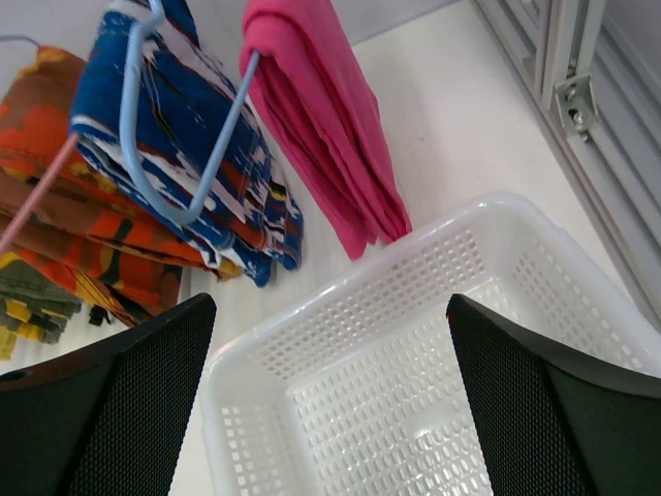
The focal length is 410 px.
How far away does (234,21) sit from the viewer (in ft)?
2.008

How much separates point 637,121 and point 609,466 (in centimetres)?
48.0

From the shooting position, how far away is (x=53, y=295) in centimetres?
50.1

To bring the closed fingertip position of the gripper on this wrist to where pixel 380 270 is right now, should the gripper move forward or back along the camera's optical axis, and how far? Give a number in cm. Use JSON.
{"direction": "forward", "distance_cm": 21.0}

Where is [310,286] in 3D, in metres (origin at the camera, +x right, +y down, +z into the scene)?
(-0.031, 0.044, 0.500)

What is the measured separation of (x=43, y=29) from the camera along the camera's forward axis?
0.587 meters

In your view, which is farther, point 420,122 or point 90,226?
point 420,122

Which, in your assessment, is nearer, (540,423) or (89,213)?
(540,423)

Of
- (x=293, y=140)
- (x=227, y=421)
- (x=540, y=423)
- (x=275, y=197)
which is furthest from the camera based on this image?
(x=275, y=197)

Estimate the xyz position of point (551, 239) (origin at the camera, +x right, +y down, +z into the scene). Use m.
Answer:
(0.172, -0.009, 0.319)

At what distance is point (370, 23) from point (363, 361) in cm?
51.8

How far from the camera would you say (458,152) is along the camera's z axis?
498 mm

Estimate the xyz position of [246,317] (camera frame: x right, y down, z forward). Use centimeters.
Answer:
(-11.4, 8.6, 51.9)

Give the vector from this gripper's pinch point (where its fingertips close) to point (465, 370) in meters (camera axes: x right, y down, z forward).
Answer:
(0.044, 0.022, -0.018)

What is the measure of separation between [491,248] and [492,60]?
30.0cm

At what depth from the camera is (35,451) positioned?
0.204 feet

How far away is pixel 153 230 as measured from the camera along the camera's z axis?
424 mm

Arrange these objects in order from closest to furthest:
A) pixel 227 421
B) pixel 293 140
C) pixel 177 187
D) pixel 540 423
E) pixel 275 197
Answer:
1. pixel 540 423
2. pixel 293 140
3. pixel 177 187
4. pixel 227 421
5. pixel 275 197

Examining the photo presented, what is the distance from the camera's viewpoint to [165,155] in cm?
32.6

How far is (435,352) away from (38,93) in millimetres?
479

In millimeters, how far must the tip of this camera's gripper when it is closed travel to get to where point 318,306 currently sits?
222

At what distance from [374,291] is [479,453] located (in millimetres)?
173

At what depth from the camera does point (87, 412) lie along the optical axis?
7.3 cm

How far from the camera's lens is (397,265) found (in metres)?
0.360

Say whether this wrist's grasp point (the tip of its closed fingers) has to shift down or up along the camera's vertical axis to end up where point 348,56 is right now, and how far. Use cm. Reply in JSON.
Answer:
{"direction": "up", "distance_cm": 16.4}
